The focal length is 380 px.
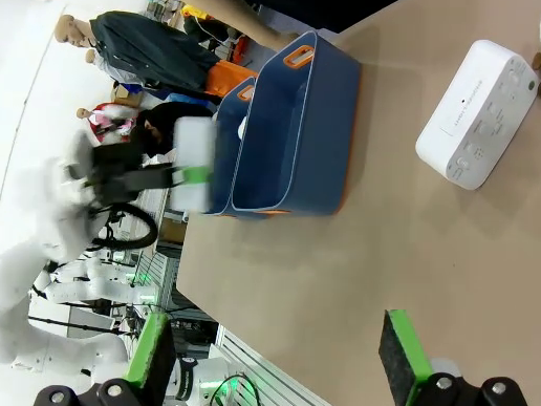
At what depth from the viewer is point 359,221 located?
0.49 m

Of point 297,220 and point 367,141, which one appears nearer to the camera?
point 367,141

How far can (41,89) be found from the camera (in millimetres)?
3932

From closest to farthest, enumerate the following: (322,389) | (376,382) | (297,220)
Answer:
(376,382)
(322,389)
(297,220)

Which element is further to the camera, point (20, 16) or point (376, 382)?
point (20, 16)

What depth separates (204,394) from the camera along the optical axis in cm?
96.9

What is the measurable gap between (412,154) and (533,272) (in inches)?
8.28

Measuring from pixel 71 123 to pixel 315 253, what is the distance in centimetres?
462.9

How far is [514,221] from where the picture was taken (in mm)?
299

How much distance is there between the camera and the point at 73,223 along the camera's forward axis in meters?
0.54

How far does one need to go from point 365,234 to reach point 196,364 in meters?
0.76

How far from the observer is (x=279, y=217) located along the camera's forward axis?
692 millimetres

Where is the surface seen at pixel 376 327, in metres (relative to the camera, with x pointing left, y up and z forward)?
(-0.125, -0.145, 0.417)

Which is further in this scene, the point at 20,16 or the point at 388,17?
the point at 20,16

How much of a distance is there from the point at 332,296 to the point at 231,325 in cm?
32.7

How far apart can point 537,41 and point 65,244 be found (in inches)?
26.69

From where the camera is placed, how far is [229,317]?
773mm

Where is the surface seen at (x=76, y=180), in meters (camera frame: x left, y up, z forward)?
(0.281, 0.034, 0.502)

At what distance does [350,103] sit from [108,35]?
1.74 meters

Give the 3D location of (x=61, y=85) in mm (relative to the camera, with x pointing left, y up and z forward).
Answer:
(2586, 1480, 4081)

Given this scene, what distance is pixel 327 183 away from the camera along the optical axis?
20.37 inches

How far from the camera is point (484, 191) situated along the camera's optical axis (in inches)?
13.18

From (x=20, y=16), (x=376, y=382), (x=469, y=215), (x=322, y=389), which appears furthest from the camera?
(x=20, y=16)
